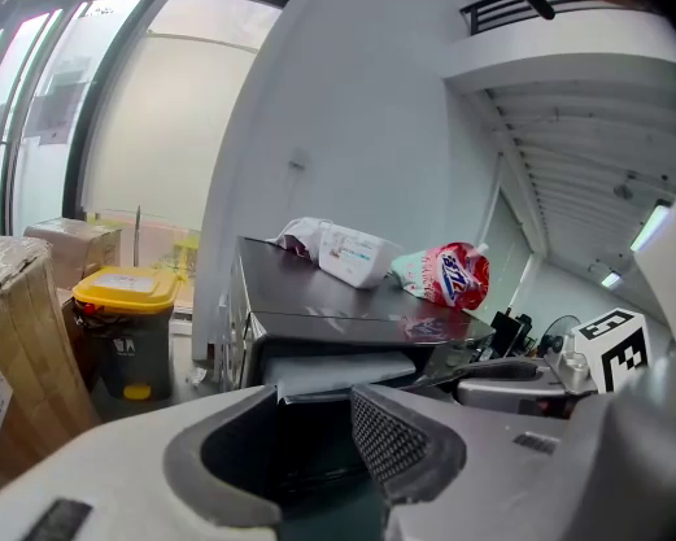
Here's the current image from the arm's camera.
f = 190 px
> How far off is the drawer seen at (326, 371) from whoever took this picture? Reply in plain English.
Its depth is about 14.6 cm.
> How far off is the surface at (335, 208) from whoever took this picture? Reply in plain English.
Its depth is about 106.2 cm.
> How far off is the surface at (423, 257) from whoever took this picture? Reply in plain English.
Its depth is about 51.4 cm.
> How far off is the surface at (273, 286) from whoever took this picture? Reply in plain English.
Its depth is about 22.0 cm.
